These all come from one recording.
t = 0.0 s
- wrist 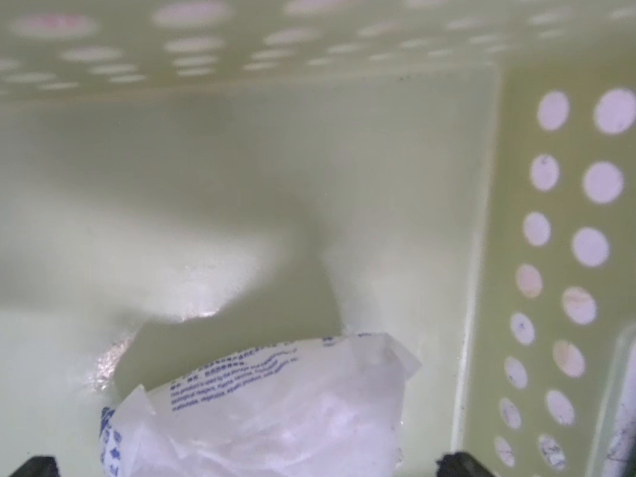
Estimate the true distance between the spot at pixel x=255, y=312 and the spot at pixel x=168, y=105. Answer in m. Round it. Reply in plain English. That's roughly 0.07 meters.
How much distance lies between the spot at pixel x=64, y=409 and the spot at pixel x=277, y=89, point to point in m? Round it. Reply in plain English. Estimated: 0.12 meters.
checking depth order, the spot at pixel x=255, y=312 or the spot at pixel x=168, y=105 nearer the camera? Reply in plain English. The spot at pixel x=168, y=105 is closer.
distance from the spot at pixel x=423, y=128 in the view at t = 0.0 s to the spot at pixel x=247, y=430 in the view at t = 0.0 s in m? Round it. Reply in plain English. Looks like 0.10 meters.
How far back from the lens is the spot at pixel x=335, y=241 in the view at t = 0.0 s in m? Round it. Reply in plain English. I'd say 0.13 meters.
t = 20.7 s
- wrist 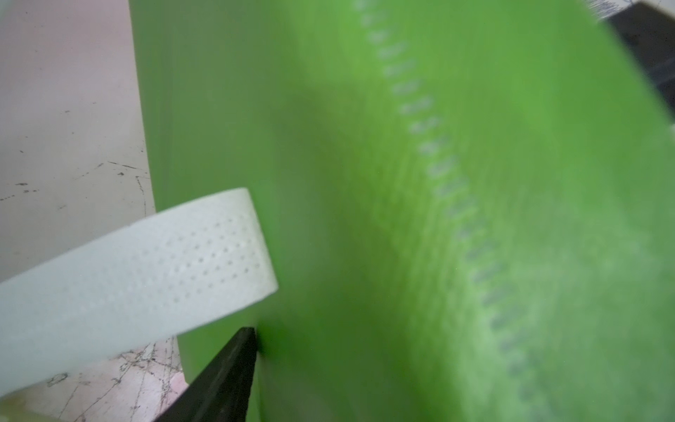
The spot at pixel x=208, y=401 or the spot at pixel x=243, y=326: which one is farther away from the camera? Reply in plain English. Probably the spot at pixel x=243, y=326.
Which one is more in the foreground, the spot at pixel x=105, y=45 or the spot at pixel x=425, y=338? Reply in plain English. That's the spot at pixel x=425, y=338.
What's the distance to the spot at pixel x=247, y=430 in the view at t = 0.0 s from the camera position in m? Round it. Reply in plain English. The depth is 0.12 meters.
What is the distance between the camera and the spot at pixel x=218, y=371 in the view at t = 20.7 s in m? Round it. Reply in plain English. 0.07 meters, roughly.
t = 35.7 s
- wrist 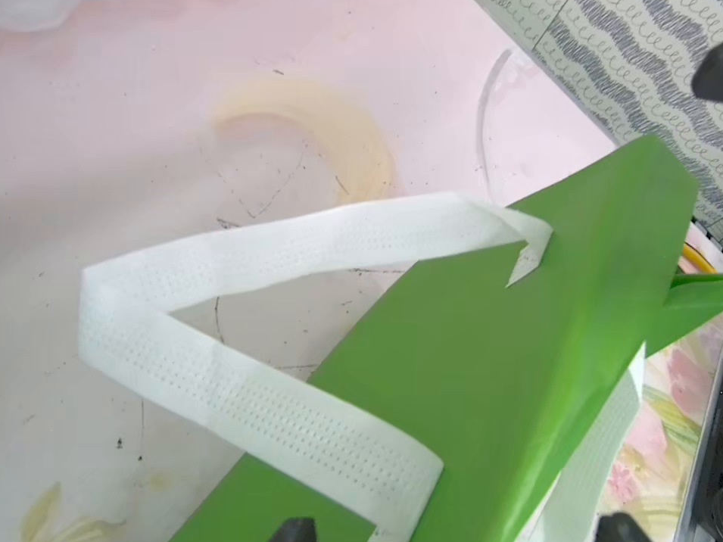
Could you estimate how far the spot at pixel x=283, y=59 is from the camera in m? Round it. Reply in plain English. That's 0.49 meters.
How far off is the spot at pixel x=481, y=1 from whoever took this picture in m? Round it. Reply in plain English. 0.71 meters from the camera.
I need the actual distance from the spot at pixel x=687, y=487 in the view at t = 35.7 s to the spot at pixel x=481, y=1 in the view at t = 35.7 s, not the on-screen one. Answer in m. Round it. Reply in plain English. Roughly 0.64 meters.
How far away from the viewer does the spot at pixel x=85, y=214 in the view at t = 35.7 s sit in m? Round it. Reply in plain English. Roughly 0.38 meters.
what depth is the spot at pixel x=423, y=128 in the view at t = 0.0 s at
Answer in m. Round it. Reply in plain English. The spot at pixel x=423, y=128 in the view at t = 0.0 s sits about 0.13 meters away.
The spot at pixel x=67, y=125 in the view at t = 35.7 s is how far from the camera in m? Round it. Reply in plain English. Its depth is about 0.40 meters.
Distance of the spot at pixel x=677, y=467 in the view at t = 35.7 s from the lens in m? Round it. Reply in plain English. I'd say 0.43 meters.
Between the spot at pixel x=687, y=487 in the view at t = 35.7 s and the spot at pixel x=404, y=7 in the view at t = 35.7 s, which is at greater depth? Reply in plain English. The spot at pixel x=404, y=7 in the view at t = 35.7 s is more distant.
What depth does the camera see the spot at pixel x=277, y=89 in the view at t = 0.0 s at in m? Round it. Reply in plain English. Somewhere near 0.11 meters.
